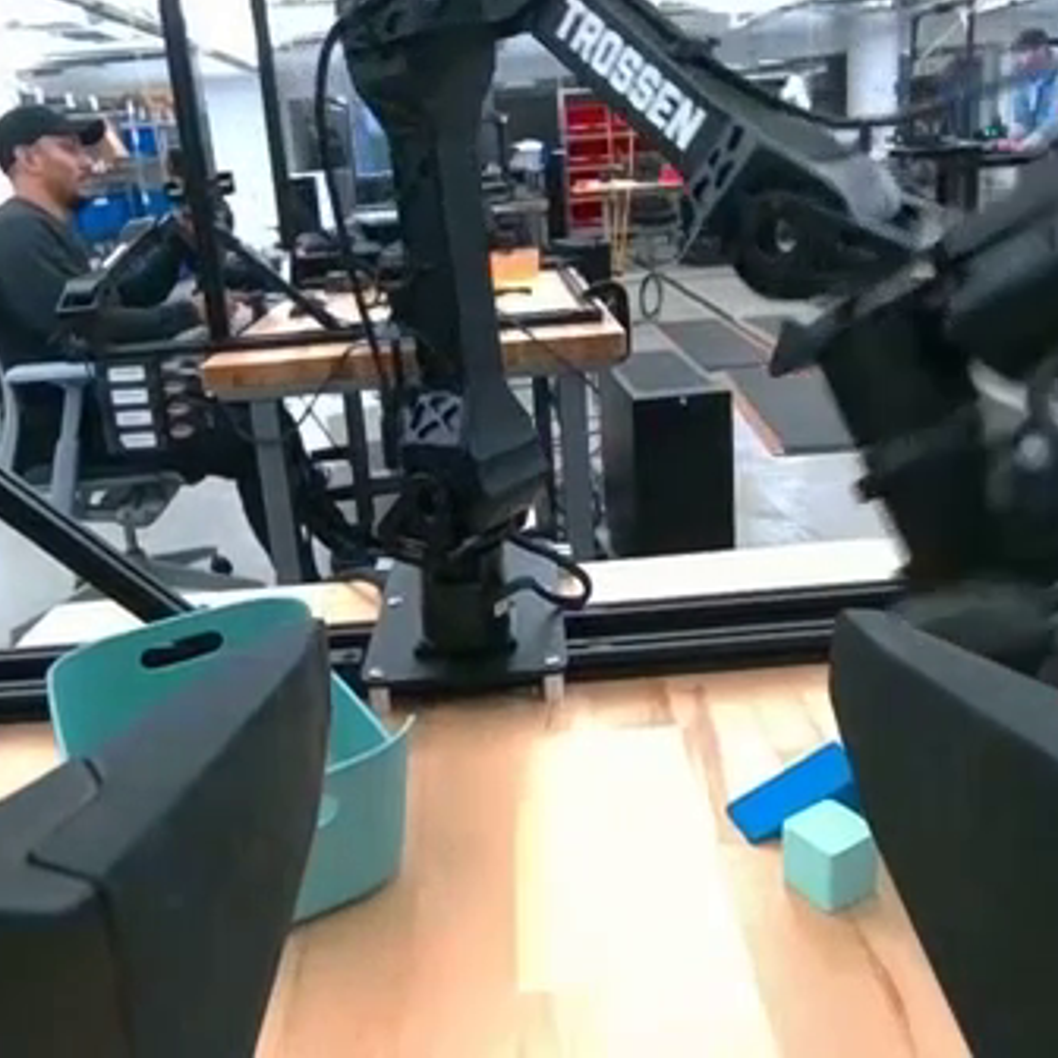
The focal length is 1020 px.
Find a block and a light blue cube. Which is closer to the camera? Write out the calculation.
Block: pixel (817, 779), depth ≈ 49.2 cm
Light blue cube: pixel (832, 854), depth ≈ 42.2 cm
Depths: 42.2 < 49.2
Closer: light blue cube
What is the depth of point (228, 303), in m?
2.072
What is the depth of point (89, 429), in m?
2.007
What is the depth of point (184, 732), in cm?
7.6
